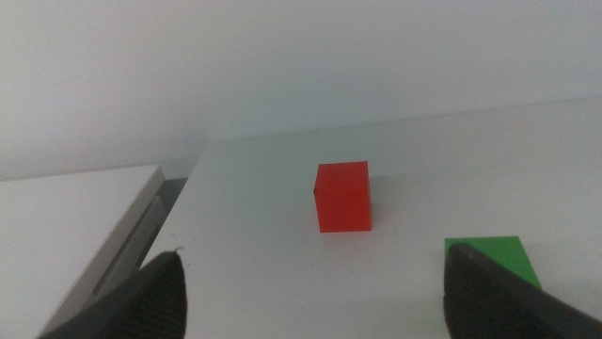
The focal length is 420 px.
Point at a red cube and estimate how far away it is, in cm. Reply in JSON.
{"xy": [341, 189], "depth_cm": 38.7}
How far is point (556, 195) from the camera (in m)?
0.414
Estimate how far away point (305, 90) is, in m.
0.600
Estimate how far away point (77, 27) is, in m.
0.567
